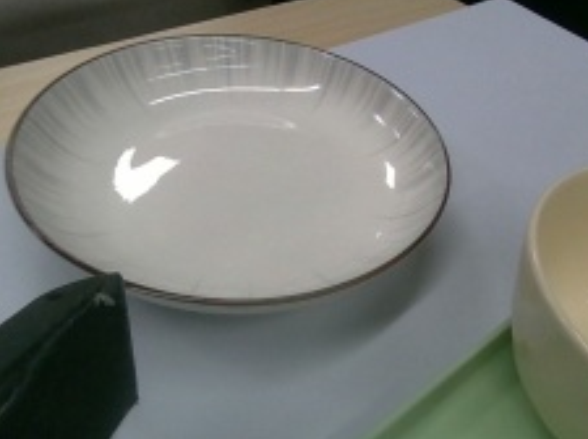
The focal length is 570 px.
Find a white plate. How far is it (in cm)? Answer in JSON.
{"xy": [228, 165], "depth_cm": 27.0}
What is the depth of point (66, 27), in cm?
160.6
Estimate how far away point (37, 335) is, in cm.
6.8
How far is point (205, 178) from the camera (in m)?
0.262
